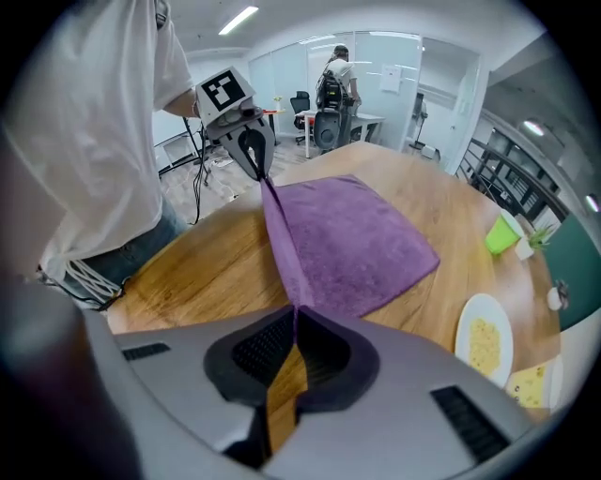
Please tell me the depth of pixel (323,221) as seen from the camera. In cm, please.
22.5
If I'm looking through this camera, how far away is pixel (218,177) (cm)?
198.9
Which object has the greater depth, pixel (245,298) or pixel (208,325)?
pixel (245,298)
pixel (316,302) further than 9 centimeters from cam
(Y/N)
Y
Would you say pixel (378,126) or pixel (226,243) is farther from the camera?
pixel (378,126)
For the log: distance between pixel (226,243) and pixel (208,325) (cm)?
17.0
